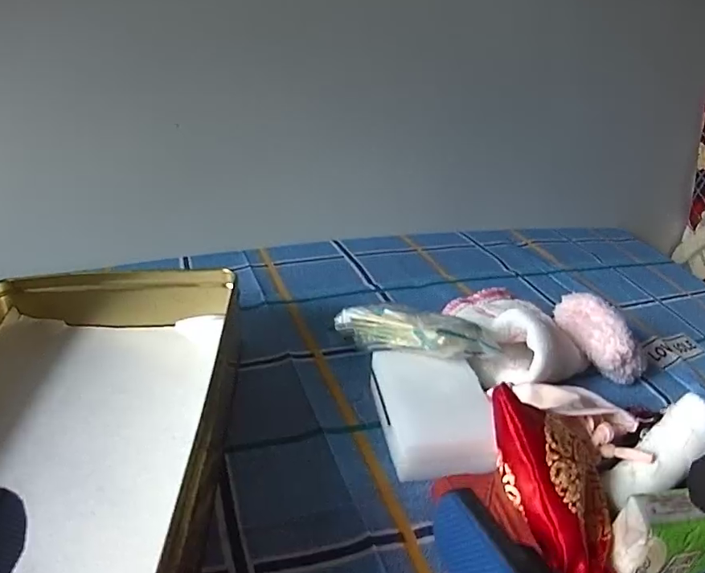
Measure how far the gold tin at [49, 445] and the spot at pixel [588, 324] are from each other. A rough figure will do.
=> About 14 in.
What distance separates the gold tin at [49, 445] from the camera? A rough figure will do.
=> About 9 in.
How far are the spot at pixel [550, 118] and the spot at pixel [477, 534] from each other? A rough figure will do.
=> About 23 in.
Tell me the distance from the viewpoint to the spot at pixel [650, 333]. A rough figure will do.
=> About 16 in.
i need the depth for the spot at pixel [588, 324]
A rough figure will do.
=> About 12 in.
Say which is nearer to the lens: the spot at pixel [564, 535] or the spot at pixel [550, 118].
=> The spot at pixel [564, 535].
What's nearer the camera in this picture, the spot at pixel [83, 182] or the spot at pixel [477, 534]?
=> The spot at pixel [477, 534].
